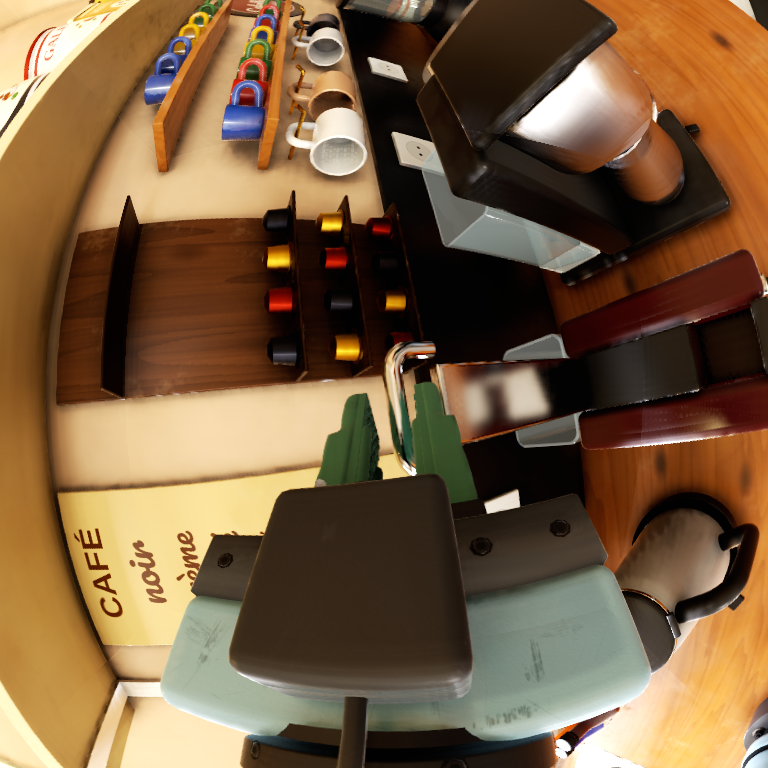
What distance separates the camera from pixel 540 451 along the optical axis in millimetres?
438

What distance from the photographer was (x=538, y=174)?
0.777 feet

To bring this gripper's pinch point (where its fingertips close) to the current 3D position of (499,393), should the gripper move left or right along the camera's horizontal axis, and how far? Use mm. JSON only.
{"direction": "right", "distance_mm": 62}

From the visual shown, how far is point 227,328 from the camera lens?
0.983 feet

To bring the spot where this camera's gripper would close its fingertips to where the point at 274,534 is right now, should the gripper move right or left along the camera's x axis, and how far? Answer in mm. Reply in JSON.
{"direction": "left", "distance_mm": 23}

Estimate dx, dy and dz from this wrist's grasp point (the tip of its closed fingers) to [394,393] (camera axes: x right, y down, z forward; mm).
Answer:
(-1, -9, -6)

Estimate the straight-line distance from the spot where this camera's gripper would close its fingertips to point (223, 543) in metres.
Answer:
0.10

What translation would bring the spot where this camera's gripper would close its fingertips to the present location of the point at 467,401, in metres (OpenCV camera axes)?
(0.039, -0.004, 0.014)

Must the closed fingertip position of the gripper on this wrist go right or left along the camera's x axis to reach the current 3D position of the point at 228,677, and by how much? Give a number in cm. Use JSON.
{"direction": "left", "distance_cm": 3.5}

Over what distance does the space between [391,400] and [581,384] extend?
0.18 meters

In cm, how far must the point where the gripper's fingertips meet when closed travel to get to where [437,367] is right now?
3.3

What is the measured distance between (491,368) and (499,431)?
3.7cm

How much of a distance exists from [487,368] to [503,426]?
0.04m

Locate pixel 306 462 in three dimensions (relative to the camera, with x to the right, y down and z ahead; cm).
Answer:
(-7.7, 7.8, 31.7)

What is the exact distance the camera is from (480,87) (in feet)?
0.55

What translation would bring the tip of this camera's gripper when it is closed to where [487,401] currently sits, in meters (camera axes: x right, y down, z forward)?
(0.052, -0.004, 0.021)

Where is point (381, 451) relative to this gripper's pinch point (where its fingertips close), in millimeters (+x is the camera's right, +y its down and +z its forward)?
(-8, 59, 194)

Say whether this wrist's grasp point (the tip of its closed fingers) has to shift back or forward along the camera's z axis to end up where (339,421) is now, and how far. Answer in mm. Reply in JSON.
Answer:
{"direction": "forward", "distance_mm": 181}

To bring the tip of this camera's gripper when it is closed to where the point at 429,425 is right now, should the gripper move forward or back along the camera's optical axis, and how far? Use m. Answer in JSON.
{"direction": "back", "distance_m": 0.039}

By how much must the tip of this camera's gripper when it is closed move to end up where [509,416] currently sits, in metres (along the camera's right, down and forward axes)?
(0.069, 0.005, 0.028)
